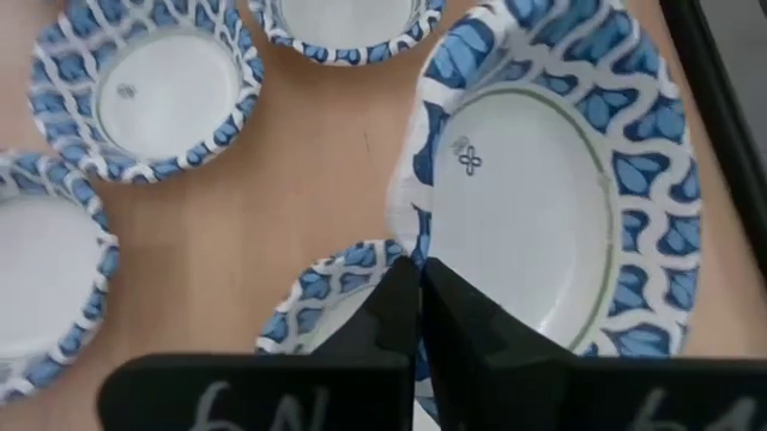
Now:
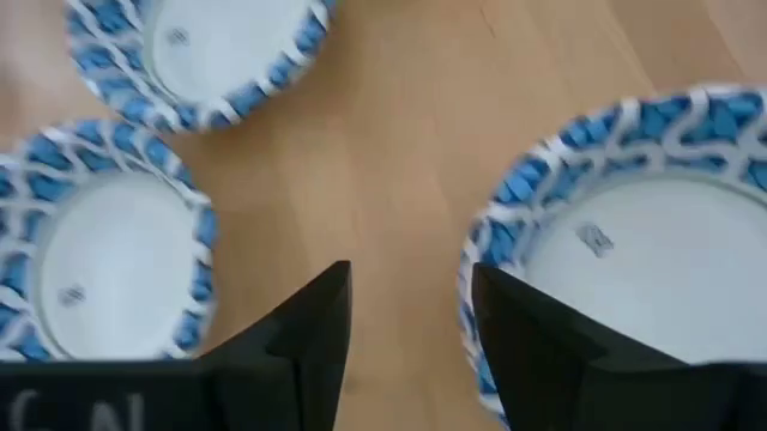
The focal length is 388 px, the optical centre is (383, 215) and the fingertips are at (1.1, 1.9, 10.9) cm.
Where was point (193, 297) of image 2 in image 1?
[84, 315]
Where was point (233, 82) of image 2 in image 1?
[163, 143]
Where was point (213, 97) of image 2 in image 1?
[142, 159]
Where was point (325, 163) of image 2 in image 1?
[220, 226]
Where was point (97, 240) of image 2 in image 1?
[8, 248]
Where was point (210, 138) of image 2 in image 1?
[130, 190]
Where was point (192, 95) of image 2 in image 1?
[128, 146]
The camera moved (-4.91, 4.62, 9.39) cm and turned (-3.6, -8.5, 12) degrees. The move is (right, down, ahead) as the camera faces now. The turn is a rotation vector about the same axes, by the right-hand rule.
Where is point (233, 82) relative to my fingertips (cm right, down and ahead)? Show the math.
In image 1: (163, 143)
Lens distortion: small
With the camera's turn undone = (163, 143) rotated by (3.6, 8.5, -12) degrees = (220, 163)
Disparity in y = 163 - 82 = 81 px
Pixels from centre = 163 - 215 = -52 px
Depth = (focal length × move down - pixels from centre × move ahead) / disparity = (388 × 4.62 - (-52) × 9.39) / 81 = (1792.56 - (-488.28)) / 81 = 2280.84 / 81 = 28.2 cm
Right of the camera ≈ -11.0 cm
Down from the camera ≈ -9.7 cm
From the fingertips = (right, down, depth) - fingertips = (-11.0, -9.7, 28.2) - (1.1, 1.9, 10.9) = (-12.1, -11.6, 17.3) cm
Between the fingers? no
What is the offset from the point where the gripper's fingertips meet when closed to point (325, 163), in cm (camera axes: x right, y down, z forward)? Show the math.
In image 1: (220, 226)
Lens distortion: small
With the camera's turn undone = (220, 226) rotated by (3.6, 8.5, -12) degrees = (287, 228)
Disparity in y = 228 - 163 = 65 px
Pixels from centre = 228 - 215 = 13 px
Depth = (focal length × move down - pixels from centre × move ahead) / disparity = (388 × 4.62 - 13 × 9.39) / 65 = (1792.56 - 122.07) / 65 = 1670.49 / 65 = 25.7 cm
Right of the camera = (x - centre x) × depth / focal length = (325 - 383) × 25.7 / 388 = -3.8 cm
Down from the camera = (y - centre y) × depth / focal length = (163 - 215) × 25.7 / 388 = -3.4 cm
From the fingertips = (right, down, depth) - fingertips = (-3.8, -3.4, 25.7) - (1.1, 1.9, 10.9) = (-4.9, -5.3, 14.8) cm
Between the fingers? no
